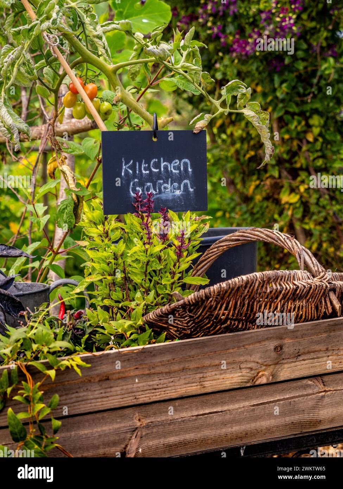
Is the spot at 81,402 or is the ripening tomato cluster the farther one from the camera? the ripening tomato cluster
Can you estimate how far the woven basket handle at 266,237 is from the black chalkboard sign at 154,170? 0.26 m
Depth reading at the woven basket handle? 1.30 m
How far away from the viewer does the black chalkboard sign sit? 1.35 m
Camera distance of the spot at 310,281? 1.23 m
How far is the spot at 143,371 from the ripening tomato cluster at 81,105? 0.60 m
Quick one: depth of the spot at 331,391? 1.28 m
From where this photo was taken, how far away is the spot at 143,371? 1.17 m
